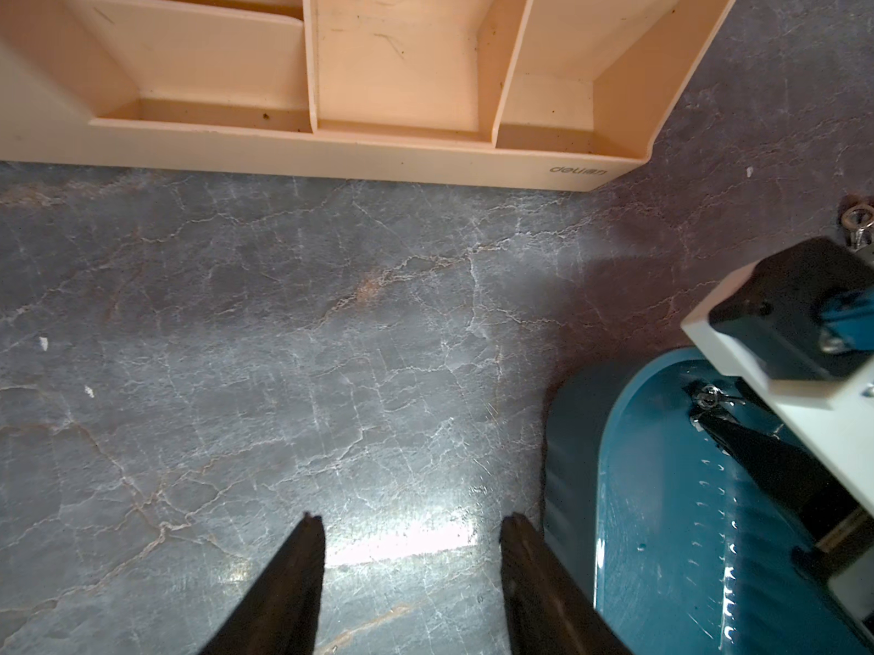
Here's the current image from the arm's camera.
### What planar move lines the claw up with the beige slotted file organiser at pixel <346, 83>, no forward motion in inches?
left 1.2 in, up 4.1 in

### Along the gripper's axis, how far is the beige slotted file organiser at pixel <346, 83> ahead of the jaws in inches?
5.3 in

